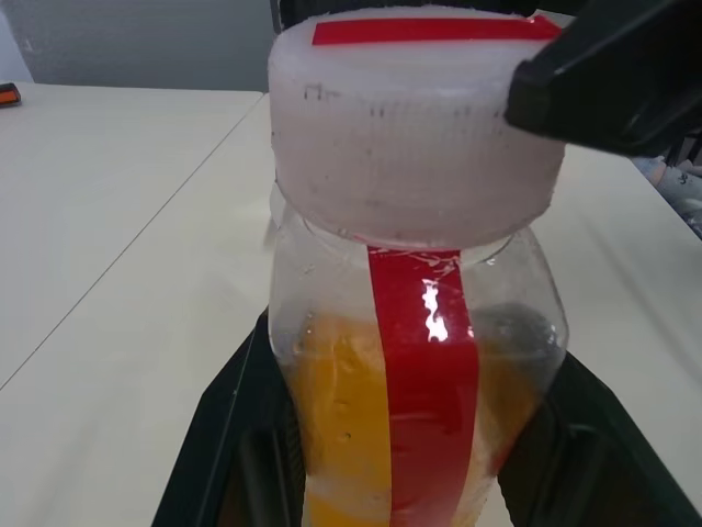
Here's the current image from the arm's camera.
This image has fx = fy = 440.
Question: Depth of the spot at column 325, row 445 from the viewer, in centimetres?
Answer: Around 6.3 centimetres.

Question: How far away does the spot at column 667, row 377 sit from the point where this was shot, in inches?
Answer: Depth: 8.2 inches.

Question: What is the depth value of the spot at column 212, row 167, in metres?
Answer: That's 0.391 metres.

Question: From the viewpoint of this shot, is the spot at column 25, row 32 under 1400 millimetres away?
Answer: yes

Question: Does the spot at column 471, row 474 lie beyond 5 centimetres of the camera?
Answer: yes

